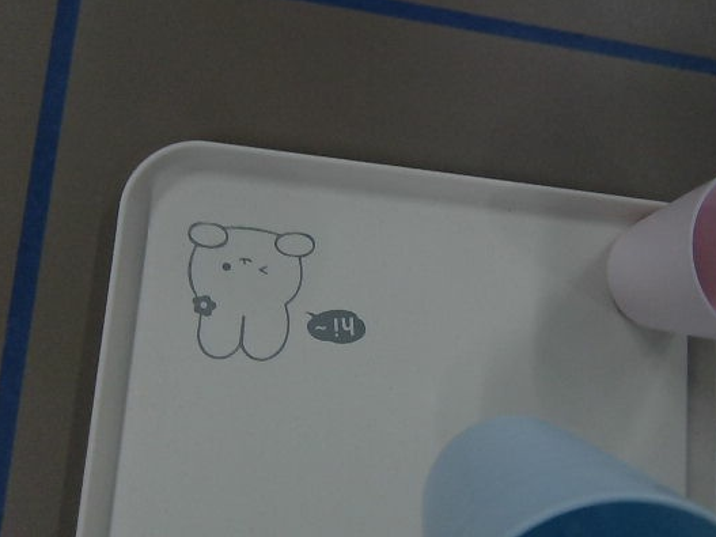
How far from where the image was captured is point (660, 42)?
35.9cm

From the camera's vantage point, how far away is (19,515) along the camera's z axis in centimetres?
28.3

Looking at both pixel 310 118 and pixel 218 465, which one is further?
pixel 310 118

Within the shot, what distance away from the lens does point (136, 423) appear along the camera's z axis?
29.3cm

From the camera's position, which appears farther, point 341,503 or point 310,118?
point 310,118

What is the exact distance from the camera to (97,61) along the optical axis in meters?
0.311

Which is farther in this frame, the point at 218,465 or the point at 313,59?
the point at 313,59

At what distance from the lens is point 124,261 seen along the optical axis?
11.52 inches

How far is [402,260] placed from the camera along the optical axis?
319 mm

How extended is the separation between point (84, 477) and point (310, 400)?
0.334ft

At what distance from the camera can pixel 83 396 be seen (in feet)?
0.959

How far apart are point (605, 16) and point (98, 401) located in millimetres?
334

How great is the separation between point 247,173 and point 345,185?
1.90 inches

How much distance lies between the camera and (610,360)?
0.330 meters

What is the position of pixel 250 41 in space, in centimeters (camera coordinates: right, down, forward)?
(-5.4, -11.5, 32.3)

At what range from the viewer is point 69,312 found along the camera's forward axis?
0.296 meters

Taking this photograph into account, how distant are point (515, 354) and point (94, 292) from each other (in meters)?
0.207

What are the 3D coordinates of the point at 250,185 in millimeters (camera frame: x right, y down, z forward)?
(-53, -41, 312)

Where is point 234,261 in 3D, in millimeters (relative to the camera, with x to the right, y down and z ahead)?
(-59, -3, 307)

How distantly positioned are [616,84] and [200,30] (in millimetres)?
228

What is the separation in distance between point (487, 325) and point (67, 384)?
0.201 metres
